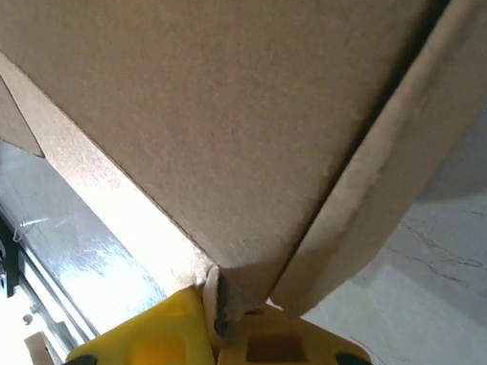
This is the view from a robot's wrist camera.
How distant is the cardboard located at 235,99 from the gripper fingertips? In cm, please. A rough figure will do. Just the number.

6

